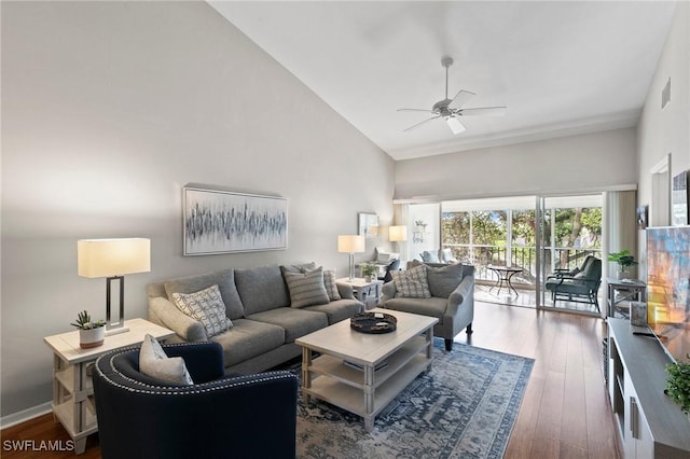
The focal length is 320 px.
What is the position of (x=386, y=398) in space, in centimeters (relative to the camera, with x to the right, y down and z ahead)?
(30, 121, 231)

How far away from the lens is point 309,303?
3.78m

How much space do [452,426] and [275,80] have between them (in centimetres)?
425

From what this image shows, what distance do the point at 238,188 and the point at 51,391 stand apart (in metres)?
2.44

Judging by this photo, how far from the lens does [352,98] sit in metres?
4.85

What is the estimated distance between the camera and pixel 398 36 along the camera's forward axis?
339 centimetres

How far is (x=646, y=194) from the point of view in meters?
4.01

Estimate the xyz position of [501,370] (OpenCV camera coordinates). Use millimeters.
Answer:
(1511, 1355, 3098)

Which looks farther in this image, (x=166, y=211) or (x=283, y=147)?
(x=283, y=147)

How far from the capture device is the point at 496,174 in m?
5.89

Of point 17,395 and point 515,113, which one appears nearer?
point 17,395

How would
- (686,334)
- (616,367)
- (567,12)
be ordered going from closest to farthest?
(686,334)
(616,367)
(567,12)

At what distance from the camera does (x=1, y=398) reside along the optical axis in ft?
7.48

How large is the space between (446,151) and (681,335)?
16.9 ft

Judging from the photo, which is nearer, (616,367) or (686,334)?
(686,334)

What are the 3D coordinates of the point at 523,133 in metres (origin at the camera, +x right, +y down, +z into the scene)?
(3.01, -1.63, 5.43)

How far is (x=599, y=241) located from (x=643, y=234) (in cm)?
108

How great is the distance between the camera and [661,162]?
3.15m

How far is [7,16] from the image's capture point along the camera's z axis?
2.25 m

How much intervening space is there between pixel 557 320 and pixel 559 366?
194 centimetres

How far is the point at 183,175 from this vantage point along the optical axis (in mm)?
3326

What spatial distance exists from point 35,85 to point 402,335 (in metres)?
3.38

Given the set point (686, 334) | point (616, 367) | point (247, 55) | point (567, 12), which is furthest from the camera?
point (247, 55)
